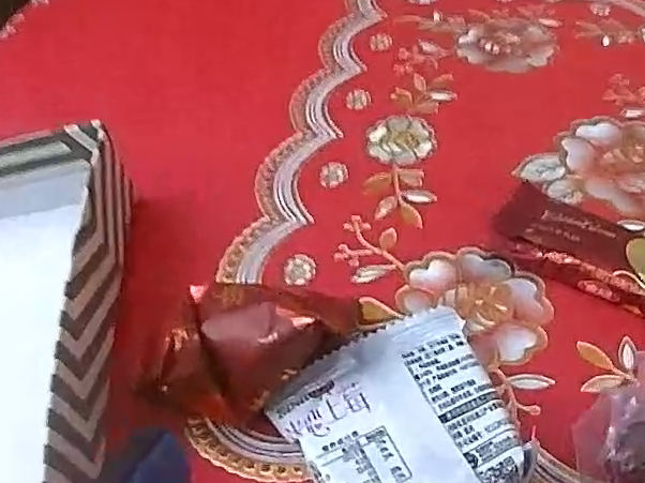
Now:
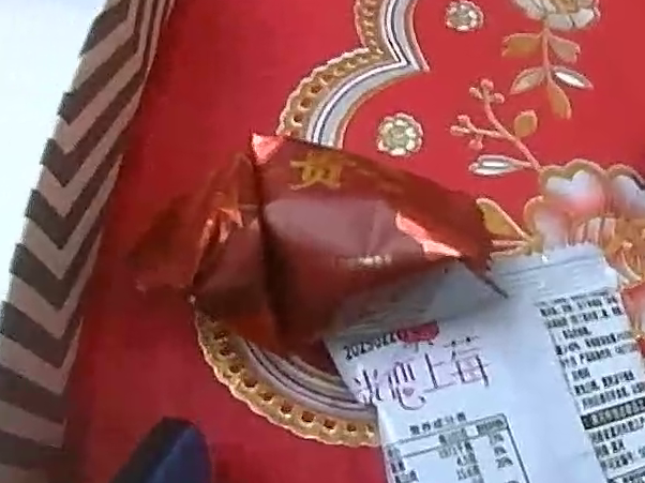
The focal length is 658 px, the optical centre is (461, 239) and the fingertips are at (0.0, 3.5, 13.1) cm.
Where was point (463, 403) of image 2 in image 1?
[355, 424]
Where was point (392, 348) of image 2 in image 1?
[306, 403]
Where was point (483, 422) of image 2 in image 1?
[370, 434]
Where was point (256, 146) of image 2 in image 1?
[193, 291]
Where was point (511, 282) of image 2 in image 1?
[381, 342]
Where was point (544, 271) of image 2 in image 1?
[407, 331]
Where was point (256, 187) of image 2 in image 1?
[194, 314]
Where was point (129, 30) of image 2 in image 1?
[101, 238]
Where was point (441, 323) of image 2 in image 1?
[336, 380]
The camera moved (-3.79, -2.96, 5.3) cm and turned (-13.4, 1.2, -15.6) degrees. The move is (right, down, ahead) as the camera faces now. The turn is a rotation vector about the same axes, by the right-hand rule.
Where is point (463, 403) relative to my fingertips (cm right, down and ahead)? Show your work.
Match in image 1: (355, 424)
Lens distortion: small
Without the rotation = (355, 424) rotated by (13.4, -1.2, 15.6) degrees = (320, 232)
Shift in y = 232 - 403 = -171 px
Pixels from centre = 232 - 239 = -7 px
Depth = (focal length * move down - pixels from centre * move ahead) / shift = (658 * (-2.96) - (-7) * 5.3) / (-171) = (-1947.68 - (-37.1)) / (-171) = -1910.58 / (-171) = 11.2 cm
Right of the camera = (x - centre x) * depth / focal length = (463 - 461) * 11.2 / 658 = 0.0 cm
Down from the camera = (y - centre y) * depth / focal length = (403 - 239) * 11.2 / 658 = 2.8 cm
From the fingertips = (right, down, depth) - fingertips = (0.0, 2.8, 11.2) - (0.0, 3.5, 13.1) = (0.0, -0.7, -1.9) cm
Between the fingers? maybe
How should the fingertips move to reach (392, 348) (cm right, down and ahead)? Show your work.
Match in image 1: (306, 403)
Lens distortion: small
Without the rotation = (306, 403) rotated by (13.4, -1.2, 15.6) degrees = (278, 200)
Shift in y = 200 - 348 = -148 px
Pixels from centre = 200 - 239 = -39 px
Depth = (focal length * move down - pixels from centre * move ahead) / shift = (658 * (-2.96) - (-39) * 5.3) / (-148) = (-1947.68 - (-206.7)) / (-148) = -1740.98 / (-148) = 11.8 cm
Right of the camera = (x - centre x) * depth / focal length = (392 - 461) * 11.8 / 658 = -1.2 cm
Down from the camera = (y - centre y) * depth / focal length = (348 - 239) * 11.8 / 658 = 2.0 cm
From the fingertips = (right, down, depth) - fingertips = (-1.2, 2.0, 11.8) - (0.0, 3.5, 13.1) = (-1.2, -1.5, -1.3) cm
Between the fingers? maybe
